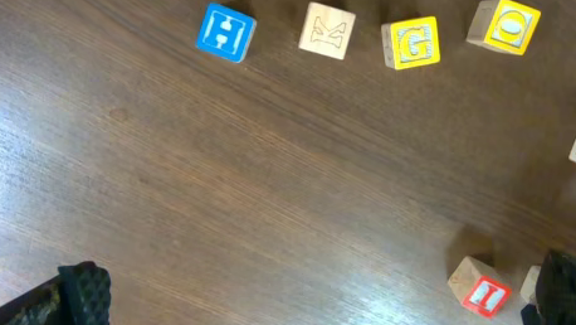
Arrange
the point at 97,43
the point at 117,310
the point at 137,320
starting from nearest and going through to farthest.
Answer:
the point at 117,310
the point at 97,43
the point at 137,320

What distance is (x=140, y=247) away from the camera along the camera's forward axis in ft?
1.12

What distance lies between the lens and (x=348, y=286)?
1.153 feet

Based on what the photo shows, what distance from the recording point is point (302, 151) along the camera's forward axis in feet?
1.03

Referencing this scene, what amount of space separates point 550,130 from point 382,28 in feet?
0.52

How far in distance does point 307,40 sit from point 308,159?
0.311 feet

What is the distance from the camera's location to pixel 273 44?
291 millimetres

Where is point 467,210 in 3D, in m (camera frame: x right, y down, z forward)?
(0.147, 0.040, 0.330)

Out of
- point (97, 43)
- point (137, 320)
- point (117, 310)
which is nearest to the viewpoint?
point (117, 310)

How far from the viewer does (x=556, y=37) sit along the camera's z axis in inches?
11.30

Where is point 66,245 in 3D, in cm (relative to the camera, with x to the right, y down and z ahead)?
(-17.7, 6.6, 34.0)

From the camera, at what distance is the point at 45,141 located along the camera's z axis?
0.31m

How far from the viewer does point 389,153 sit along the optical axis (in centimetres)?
31.5

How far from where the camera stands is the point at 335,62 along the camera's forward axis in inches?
11.59

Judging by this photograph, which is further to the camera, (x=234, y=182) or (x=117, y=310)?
(x=234, y=182)

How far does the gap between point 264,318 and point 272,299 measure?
2.0 cm

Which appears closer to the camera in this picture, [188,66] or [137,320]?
[188,66]

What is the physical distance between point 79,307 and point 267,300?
0.29m

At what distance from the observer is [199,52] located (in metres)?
0.29

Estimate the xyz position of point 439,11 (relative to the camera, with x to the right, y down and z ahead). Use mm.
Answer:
(110, -109, 283)

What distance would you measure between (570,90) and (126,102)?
1.106ft

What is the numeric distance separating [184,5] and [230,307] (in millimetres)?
246

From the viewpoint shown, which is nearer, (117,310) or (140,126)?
(117,310)
